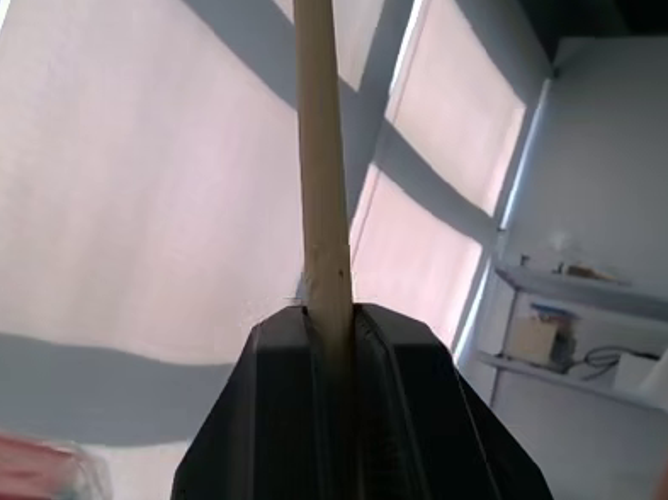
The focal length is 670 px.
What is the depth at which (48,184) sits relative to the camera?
1.04m

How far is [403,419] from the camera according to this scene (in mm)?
68

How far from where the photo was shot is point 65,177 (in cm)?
106.8

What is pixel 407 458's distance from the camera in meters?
0.06

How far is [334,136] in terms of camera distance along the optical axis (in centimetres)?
9.5

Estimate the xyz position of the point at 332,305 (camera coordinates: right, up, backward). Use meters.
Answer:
(0.000, -0.008, -0.091)

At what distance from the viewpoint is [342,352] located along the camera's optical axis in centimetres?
8.9

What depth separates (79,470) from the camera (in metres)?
0.66

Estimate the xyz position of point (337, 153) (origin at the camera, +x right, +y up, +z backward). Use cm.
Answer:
(0.0, 1.3, -9.5)

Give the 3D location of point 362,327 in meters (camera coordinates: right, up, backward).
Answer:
(0.004, -0.010, -0.088)

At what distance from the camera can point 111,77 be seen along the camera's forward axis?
109.8cm

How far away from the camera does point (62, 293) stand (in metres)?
1.12
